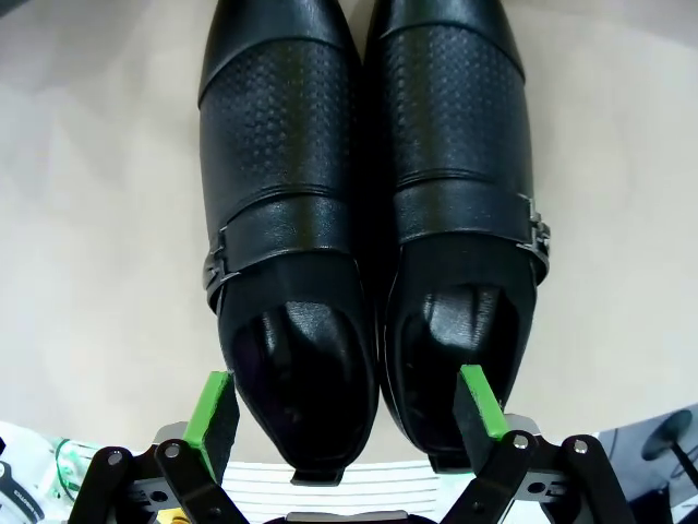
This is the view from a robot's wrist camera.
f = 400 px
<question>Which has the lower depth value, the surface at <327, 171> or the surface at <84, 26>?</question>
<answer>surface at <327, 171></answer>
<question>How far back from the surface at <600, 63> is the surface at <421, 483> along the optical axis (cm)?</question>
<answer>31.6</answer>
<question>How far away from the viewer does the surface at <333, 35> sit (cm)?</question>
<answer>15.4</answer>
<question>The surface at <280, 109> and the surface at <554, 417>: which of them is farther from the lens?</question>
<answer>surface at <554, 417></answer>
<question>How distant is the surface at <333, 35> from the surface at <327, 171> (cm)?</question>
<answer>6.6</answer>
